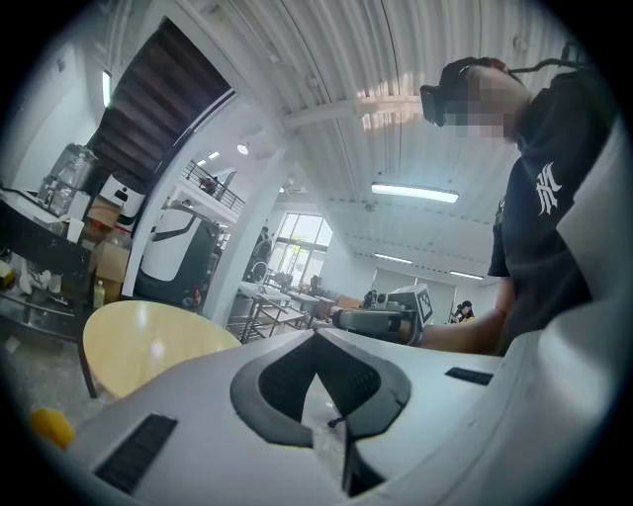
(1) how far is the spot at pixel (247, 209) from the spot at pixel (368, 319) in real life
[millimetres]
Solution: roughly 1711 millimetres
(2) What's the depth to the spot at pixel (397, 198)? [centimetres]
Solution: roughly 231.1 centimetres
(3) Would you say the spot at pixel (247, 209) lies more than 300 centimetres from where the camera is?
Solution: no
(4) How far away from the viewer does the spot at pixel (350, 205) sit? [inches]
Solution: roughly 114.3 inches
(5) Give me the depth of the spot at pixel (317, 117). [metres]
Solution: roughly 1.279 metres
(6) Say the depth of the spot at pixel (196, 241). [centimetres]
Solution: roughly 133.4 centimetres
